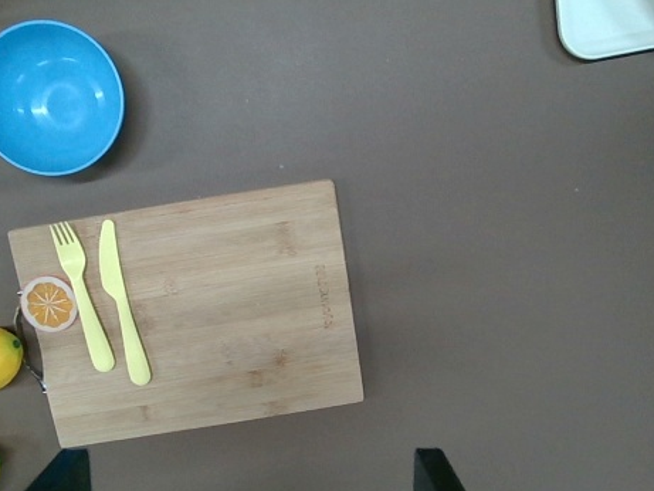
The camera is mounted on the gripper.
From where the picture was taken, pixel 267,276 is about 556 millimetres away.
Pixel 402,446 appears at a camera distance of 612 millimetres.
The estimated distance from pixel 34,3 to pixel 134,271 is 274 millimetres.
The direct distance between pixel 402,446 and pixel 267,276 works out to 246 millimetres.
The z-distance from the camera to pixel 551,111 is 576 millimetres.
The estimated depth of pixel 134,271 from the camera is 541 millimetres.
The scene depth at pixel 108,268 is 536 millimetres.
Pixel 248,233 is at a depth of 548 millimetres.
